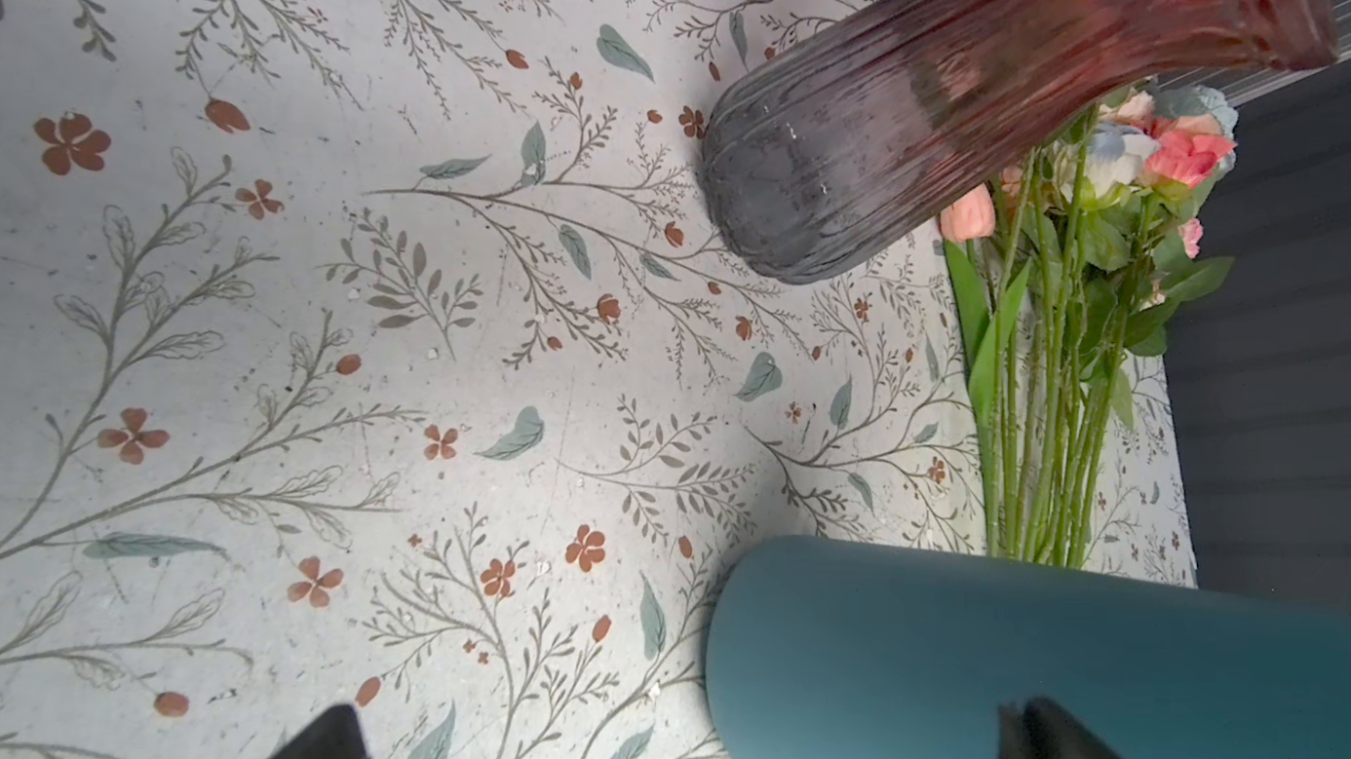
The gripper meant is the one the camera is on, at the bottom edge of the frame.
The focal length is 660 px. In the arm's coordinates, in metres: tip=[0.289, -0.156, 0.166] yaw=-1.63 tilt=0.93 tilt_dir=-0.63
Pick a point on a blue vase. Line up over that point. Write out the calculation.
Blue vase: pixel (1306, 726)
Going straight down, the gripper lands at: (402, 645)
Offset right in the picture: about 0.133 m
Offset up in the picture: about -0.008 m
Picture right, in the arm's axes = (cos(yaw), sin(yaw)) = (cos(-1.63), sin(-1.63)) = (-0.059, -0.998)
Picture up, in the arm's axes = (-sin(yaw), cos(yaw)) = (0.998, -0.059)
Move = offset right * picture right + offset up * picture up = 0.133 * (-0.059, -0.998) + (-0.008) * (0.998, -0.059) = (-0.016, -0.132) m
Goal = tip + move = (0.289, -0.156) + (-0.016, -0.132) = (0.273, -0.288) m
Distance to move = sqrt((-0.016)^2 + (-0.132)^2) = 0.133 m
Lined up before moving (within 0.02 m)? 0.133 >= 0.02, so no
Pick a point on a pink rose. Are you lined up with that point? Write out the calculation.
Pink rose: pixel (962, 227)
Going straight down, the gripper lands at: (402, 645)
Offset right in the picture: about 0.324 m
Offset up in the picture: about 0.226 m
Picture right, in the arm's axes = (cos(yaw), sin(yaw)) = (cos(-1.63), sin(-1.63)) = (-0.059, -0.998)
Picture up, in the arm's axes = (-sin(yaw), cos(yaw)) = (0.998, -0.059)
Move = offset right * picture right + offset up * picture up = 0.324 * (-0.059, -0.998) + 0.226 * (0.998, -0.059) = (0.206, -0.337) m
Goal = tip + move = (0.289, -0.156) + (0.206, -0.337) = (0.495, -0.493) m
Distance to move = sqrt(0.206^2 + (-0.337)^2) = 0.395 m
Lined up (within 0.02 m)? 0.395 >= 0.02, so no
